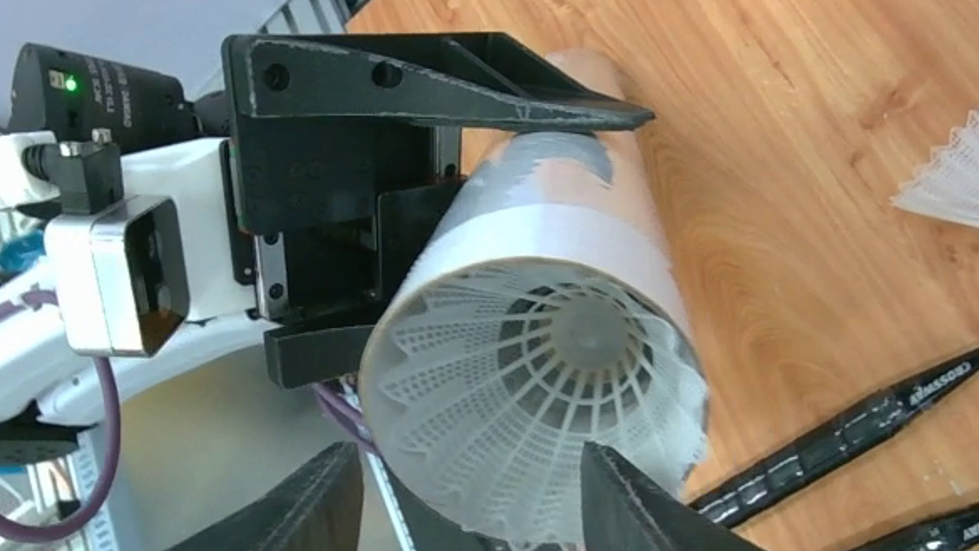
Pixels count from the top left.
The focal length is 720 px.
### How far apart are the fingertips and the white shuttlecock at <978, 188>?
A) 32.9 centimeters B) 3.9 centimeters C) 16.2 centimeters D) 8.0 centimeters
A

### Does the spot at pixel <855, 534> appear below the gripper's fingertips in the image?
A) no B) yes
B

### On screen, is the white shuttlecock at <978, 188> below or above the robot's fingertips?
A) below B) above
B

